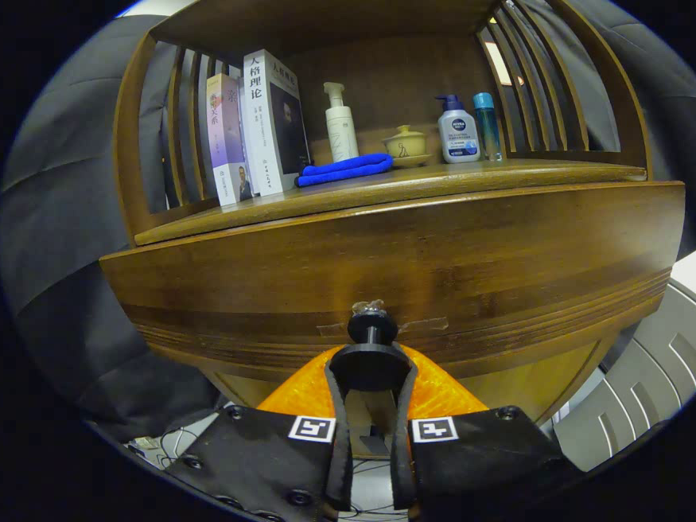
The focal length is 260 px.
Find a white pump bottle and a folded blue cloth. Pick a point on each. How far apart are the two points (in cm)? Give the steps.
White pump bottle: pixel (340, 125), depth: about 37.8 cm
Folded blue cloth: pixel (344, 169), depth: about 34.9 cm
Offset in the image plane: about 10.2 cm
Depth offset = 37.8 - 34.9 = 2.9 cm
Straight-line distance = sqrt(offset in the image plane^2 + depth offset^2) = sqrt(10.2^2 + 2.9^2) = 10.6 cm
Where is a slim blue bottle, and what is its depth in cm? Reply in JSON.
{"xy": [487, 125], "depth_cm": 37.3}
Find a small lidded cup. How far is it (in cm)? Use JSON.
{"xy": [406, 145], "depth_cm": 39.0}
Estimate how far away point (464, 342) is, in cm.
15.3
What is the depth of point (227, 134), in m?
0.29
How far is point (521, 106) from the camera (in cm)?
33.8
